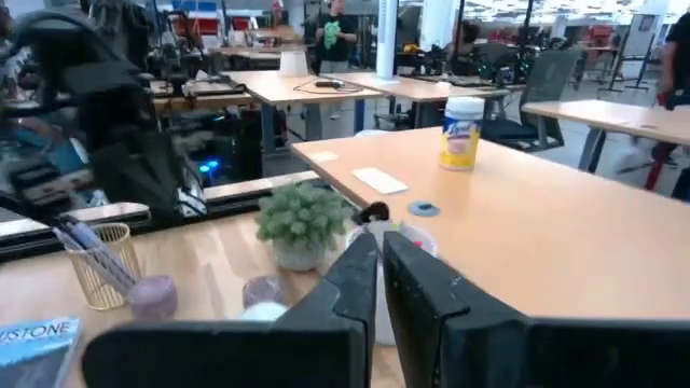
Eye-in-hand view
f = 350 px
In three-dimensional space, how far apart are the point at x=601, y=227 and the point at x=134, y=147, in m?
0.862m

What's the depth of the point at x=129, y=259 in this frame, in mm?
531mm

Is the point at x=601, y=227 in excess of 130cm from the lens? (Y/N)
N

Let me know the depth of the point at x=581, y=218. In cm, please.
79.5cm

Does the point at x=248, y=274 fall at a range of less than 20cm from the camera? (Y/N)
N

